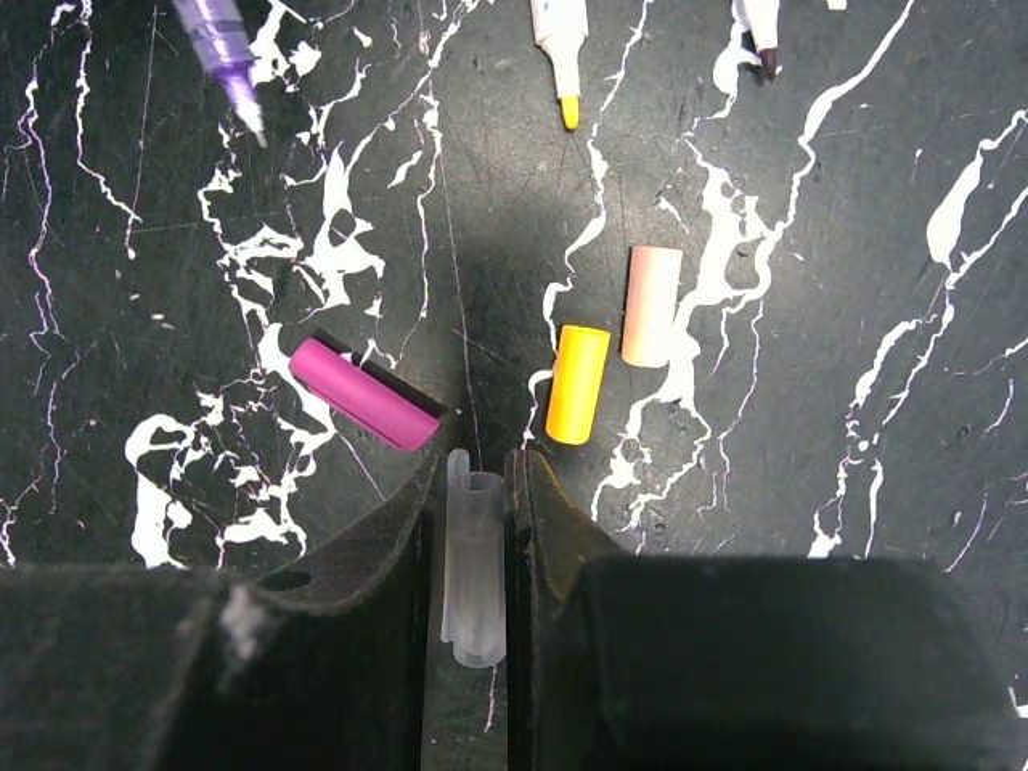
In the real world, how wide is the magenta cap?
Answer:
12 mm.
what is distance of the white pen located at (x=762, y=28) to the camera
[A] 87 mm
[B] 147 mm
Answer:
[B]
Measure longest side of the magenta cap.
[A] 41 mm
[B] 7 mm
[C] 22 mm
[D] 12 mm
Answer:
[A]
Give an estimate of the distance between the magenta cap located at (x=370, y=402) and the white pen located at (x=762, y=28).
[A] 250 mm
[B] 132 mm
Answer:
[B]
